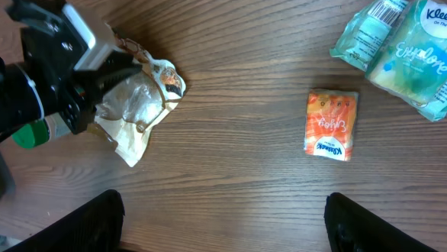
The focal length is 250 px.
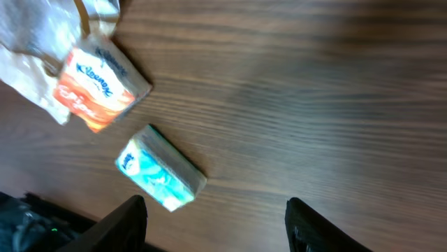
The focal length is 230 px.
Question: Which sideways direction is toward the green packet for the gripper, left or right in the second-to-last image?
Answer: right

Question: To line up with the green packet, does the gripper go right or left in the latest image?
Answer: left

